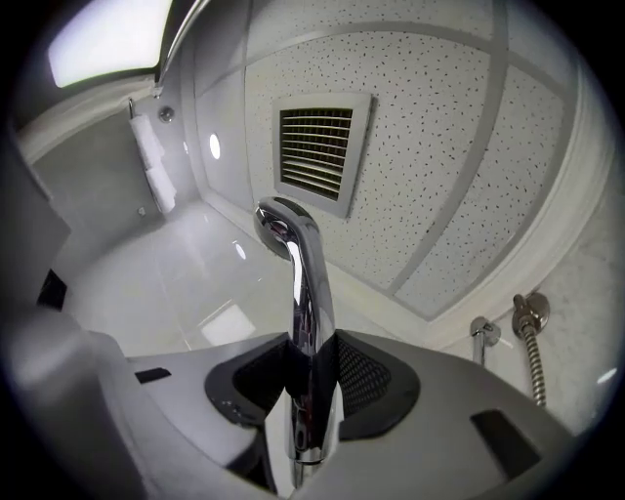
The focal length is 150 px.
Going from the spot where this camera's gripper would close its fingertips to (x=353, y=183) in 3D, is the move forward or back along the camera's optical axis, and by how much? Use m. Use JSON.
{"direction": "forward", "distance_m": 0.179}

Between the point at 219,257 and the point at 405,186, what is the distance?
0.62m

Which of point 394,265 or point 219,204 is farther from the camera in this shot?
point 219,204

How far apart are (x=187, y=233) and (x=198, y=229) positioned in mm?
59

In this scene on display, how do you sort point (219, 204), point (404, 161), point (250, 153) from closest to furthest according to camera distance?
point (404, 161) < point (250, 153) < point (219, 204)

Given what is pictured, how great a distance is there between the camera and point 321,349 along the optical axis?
0.08m

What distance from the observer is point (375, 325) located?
0.39 meters

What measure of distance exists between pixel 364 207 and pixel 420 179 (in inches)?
4.93

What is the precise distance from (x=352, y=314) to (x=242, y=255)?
0.44 metres

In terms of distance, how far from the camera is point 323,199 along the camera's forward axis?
13.95 inches

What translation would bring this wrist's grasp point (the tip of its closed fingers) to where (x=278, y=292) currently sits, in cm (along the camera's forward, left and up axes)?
(33.4, 10.3, -6.8)

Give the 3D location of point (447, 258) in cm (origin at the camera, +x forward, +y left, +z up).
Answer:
(24.0, -27.2, -1.0)

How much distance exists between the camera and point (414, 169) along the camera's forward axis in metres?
0.20

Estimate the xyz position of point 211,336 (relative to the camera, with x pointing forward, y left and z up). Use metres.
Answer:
(0.318, 0.276, -0.223)

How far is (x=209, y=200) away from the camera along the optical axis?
0.81 metres

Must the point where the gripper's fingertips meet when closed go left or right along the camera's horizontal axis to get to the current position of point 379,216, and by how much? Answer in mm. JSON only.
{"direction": "right", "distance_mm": 146}

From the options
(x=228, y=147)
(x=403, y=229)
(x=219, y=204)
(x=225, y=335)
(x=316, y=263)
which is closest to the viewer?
(x=316, y=263)

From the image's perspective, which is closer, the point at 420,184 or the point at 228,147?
the point at 420,184

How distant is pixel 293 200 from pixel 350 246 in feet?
0.71

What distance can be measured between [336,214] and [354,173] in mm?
110

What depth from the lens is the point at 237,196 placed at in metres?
0.64

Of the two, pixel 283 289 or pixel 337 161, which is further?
pixel 283 289

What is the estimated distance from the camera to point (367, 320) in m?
0.40

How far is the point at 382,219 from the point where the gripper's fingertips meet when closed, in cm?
27.2

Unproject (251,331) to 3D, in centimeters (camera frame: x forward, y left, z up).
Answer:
(34.7, 16.6, -20.7)

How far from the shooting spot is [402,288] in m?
0.35

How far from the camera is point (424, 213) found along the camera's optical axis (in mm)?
233
